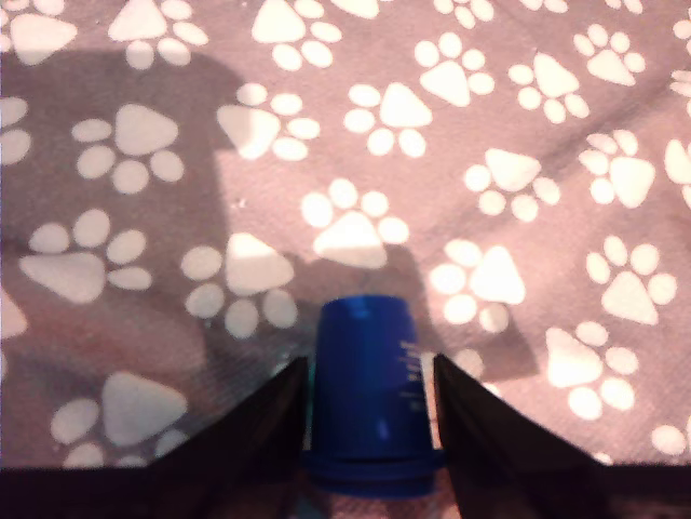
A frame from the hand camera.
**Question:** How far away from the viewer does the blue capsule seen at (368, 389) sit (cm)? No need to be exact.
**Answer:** Maybe 11 cm.

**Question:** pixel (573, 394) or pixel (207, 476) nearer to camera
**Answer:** Pixel (207, 476) is closer.

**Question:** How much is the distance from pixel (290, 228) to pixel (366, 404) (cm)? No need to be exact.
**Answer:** Around 7 cm.

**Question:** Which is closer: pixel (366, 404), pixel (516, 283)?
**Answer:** Pixel (366, 404) is closest.

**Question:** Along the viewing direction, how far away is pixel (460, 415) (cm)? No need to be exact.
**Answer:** The camera is 10 cm from pixel (460, 415).

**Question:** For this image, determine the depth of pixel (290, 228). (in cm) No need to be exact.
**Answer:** It's about 15 cm away.

